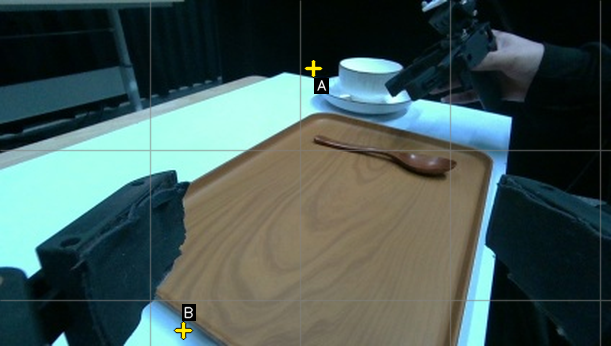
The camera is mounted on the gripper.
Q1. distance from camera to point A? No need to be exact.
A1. It's about 104 cm away.

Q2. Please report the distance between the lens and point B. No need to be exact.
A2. Close to 20 cm.

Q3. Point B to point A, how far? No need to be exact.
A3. Roughly 96 cm in a straight line.

